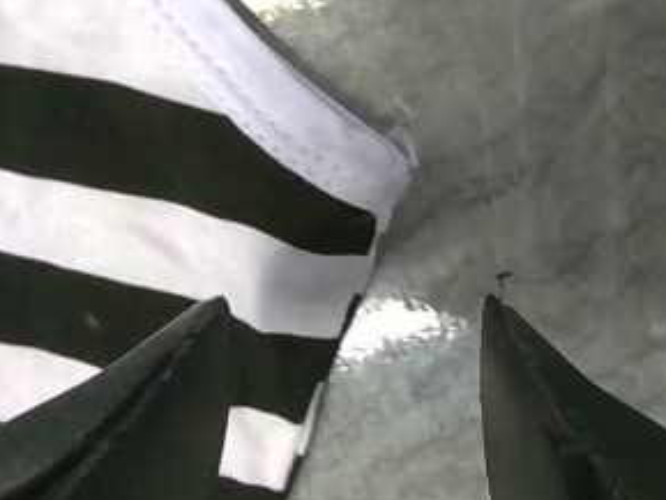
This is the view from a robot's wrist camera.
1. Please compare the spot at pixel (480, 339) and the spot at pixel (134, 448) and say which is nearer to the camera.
The spot at pixel (134, 448)
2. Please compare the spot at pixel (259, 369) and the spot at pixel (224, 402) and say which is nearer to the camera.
The spot at pixel (224, 402)
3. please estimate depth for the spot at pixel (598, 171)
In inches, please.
6.0 inches
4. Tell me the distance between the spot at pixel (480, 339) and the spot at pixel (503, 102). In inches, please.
1.8 inches
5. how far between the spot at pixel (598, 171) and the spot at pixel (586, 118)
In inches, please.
0.4 inches
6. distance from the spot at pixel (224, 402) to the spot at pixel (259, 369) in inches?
1.3 inches
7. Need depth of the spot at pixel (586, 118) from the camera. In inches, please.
5.8 inches
